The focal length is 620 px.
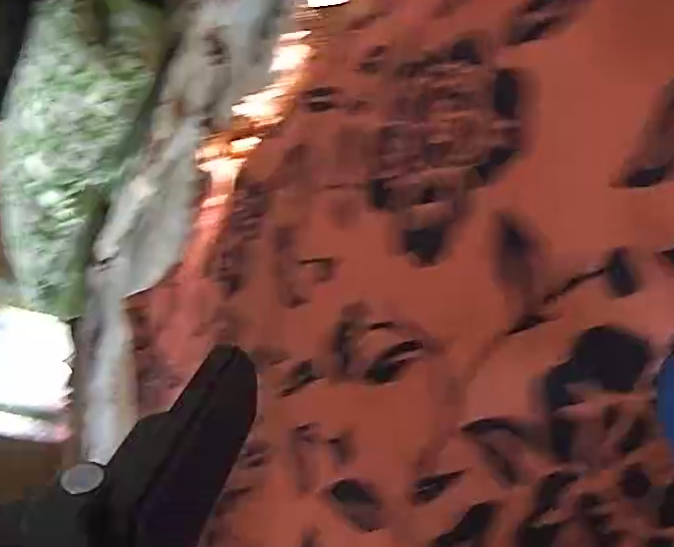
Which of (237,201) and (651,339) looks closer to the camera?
(651,339)

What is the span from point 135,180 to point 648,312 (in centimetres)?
62.4

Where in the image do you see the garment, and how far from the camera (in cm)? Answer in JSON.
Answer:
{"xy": [541, 198], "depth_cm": 14.7}

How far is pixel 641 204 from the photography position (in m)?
0.119

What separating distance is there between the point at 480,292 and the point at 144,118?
26.81 inches

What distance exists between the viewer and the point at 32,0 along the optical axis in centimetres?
74.4

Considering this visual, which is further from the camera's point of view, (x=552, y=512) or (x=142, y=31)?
(x=142, y=31)

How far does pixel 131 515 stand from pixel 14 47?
857 mm

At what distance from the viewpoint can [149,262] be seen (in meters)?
0.618

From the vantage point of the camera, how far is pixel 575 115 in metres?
0.139

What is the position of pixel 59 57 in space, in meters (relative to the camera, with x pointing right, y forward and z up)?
(-0.344, 0.658, 0.241)

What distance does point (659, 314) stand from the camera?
11.2 centimetres

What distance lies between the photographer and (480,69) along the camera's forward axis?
0.578 feet

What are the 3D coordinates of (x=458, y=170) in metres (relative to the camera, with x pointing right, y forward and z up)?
(0.036, 0.178, 0.030)

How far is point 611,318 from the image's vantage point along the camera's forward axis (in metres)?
0.122

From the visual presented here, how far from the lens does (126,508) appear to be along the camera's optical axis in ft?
0.256

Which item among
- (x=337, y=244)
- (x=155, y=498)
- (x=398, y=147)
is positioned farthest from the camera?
(x=337, y=244)

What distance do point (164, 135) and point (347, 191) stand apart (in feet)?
1.465
